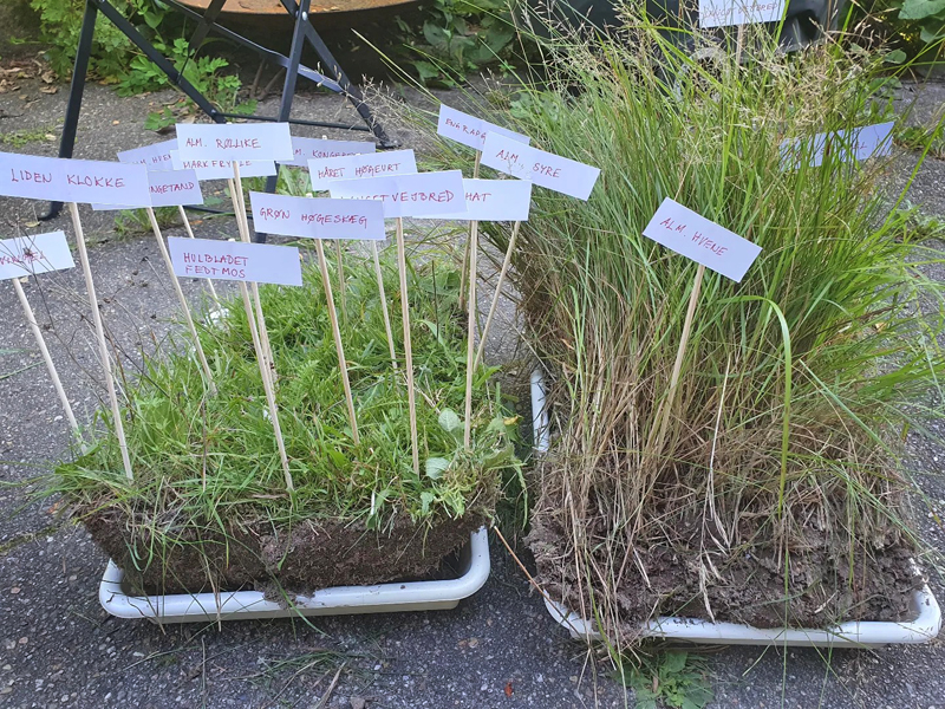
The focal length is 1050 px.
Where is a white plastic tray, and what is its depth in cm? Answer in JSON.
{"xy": [304, 605], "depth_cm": 83.8}
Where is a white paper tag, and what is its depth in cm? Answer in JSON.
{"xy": [317, 216], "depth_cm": 74.9}
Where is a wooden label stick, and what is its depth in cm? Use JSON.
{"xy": [99, 339], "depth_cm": 77.7}
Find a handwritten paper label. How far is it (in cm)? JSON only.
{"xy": [409, 193], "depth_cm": 77.1}
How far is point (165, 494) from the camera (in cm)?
81.3
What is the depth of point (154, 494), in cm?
81.8
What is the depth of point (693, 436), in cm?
87.0
